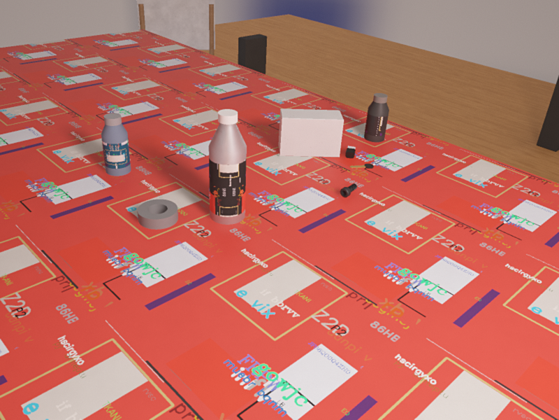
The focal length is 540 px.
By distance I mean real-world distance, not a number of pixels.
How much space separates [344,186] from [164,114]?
20.34 inches

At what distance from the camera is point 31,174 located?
99.6 cm

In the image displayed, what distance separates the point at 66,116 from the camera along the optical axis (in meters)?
1.246

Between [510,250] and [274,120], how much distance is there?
64.5 centimetres

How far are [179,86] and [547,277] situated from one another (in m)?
1.048

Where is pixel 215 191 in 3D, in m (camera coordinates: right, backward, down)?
(-0.102, -0.859, -0.030)

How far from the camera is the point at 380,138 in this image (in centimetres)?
121.1

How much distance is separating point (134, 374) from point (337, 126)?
669mm

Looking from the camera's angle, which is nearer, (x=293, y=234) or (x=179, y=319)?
(x=179, y=319)

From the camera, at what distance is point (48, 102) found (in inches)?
51.85

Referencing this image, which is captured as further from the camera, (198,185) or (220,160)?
(198,185)

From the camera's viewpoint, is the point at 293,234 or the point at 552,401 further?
the point at 293,234

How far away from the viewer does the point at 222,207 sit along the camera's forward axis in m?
0.868

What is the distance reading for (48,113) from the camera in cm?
125.5

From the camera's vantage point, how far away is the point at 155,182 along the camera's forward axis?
996mm

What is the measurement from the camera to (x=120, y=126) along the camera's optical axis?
0.977 metres

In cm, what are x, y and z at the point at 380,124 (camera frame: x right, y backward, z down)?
(22.4, -119.0, -19.0)
